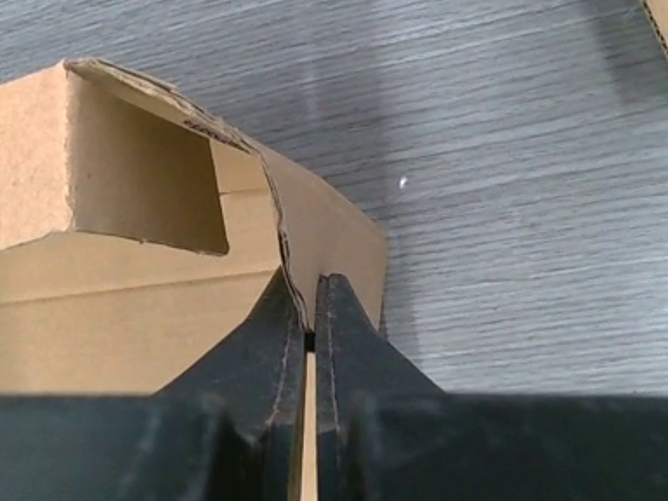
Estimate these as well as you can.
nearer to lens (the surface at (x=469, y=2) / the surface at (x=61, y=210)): the surface at (x=61, y=210)
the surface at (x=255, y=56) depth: 9.2in
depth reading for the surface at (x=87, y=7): 9.8in
